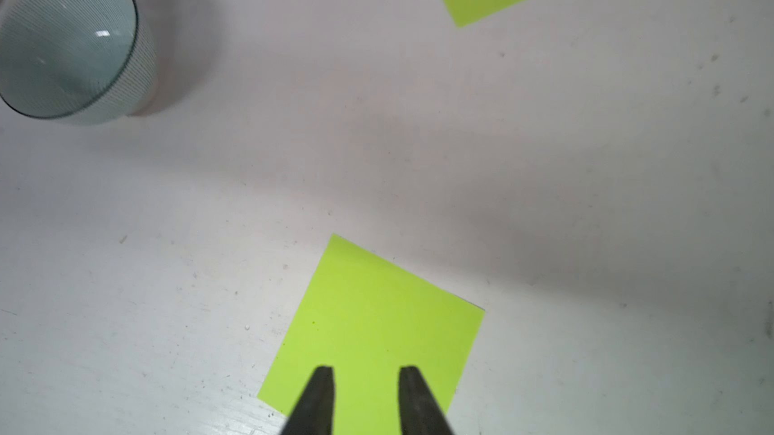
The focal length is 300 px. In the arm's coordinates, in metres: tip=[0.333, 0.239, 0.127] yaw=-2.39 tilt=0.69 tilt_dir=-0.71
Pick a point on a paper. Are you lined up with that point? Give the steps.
Paper: pixel (375, 330)
Going straight down, the gripper lands at: (381, 327)
Gap right in the picture ~ -0.004 m
Gap up in the picture ~ -0.002 m
Picture right, in the arm's axes = (cos(yaw), sin(yaw)) = (cos(-2.39), sin(-2.39)) = (-0.731, -0.683)
Picture up, in the arm's axes = (-sin(yaw), cos(yaw)) = (0.683, -0.731)
Move = gap right * picture right + gap up * picture up = -0.004 * (-0.731, -0.683) + (-0.002) * (0.683, -0.731) = (0.002, 0.004) m
New position = tip + move = (0.333, 0.239) + (0.002, 0.004) = (0.335, 0.243) m
Distance to move = sqrt(0.002**2 + 0.004**2) = 0.004 m
Lined up (within 0.02 m)? 0.004 < 0.02, so yes
